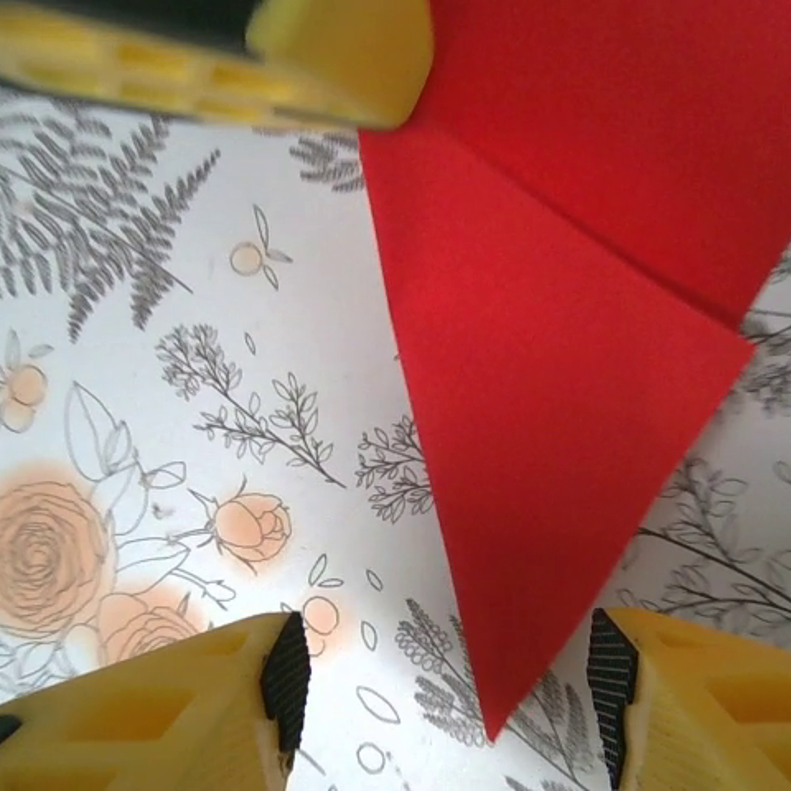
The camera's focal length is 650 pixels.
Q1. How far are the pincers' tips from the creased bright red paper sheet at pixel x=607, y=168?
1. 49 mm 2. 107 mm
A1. 2.

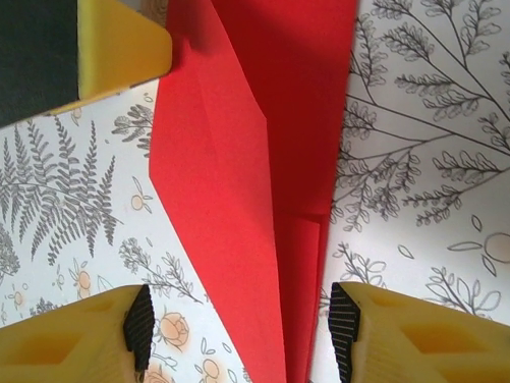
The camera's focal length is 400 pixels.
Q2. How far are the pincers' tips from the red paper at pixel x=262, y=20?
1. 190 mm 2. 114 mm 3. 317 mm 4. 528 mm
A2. 2.

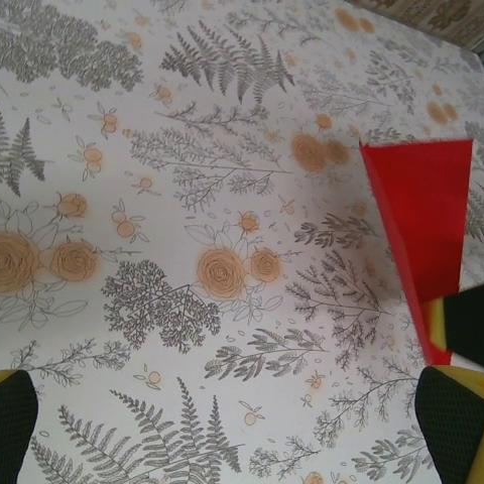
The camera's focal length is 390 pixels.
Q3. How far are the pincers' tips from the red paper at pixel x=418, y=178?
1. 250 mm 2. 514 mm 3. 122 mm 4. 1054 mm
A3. 1.

